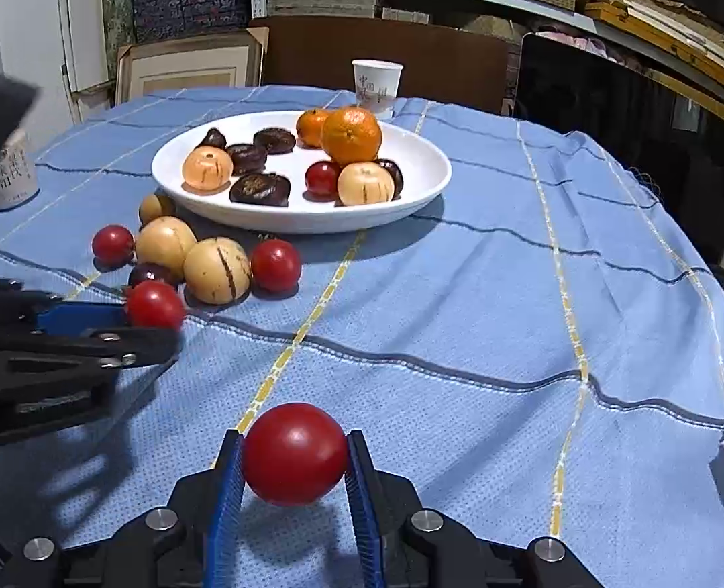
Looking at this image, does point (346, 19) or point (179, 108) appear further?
point (346, 19)

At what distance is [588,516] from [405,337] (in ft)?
0.433

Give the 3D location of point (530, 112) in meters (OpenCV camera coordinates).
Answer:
(0.561, -0.591, 1.174)

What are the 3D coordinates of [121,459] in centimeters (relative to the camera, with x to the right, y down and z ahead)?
(-10.0, 6.9, 14.3)

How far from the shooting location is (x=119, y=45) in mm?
1314

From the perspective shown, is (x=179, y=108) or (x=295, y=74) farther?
(x=295, y=74)

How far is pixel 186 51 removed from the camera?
1.260 metres

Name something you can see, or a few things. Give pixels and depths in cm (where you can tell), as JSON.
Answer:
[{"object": "white plate", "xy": [427, 186]}, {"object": "can", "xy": [11, 176], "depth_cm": 30.4}, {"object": "paper cup", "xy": [376, 85], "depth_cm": 53.7}, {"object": "red tomato", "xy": [155, 305], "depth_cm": 17.9}]

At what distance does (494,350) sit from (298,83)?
4.487 ft

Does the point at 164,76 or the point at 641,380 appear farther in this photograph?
the point at 164,76

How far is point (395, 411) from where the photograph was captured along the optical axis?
18.2 centimetres

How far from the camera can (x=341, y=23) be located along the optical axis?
3.930 feet

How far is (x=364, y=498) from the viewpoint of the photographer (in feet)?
0.272

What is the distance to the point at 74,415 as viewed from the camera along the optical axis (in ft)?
0.315

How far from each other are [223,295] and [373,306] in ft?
0.279

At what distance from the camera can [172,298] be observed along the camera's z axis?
0.611 ft

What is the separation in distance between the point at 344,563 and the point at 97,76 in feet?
6.052

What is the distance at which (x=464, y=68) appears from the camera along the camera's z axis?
1.202 meters
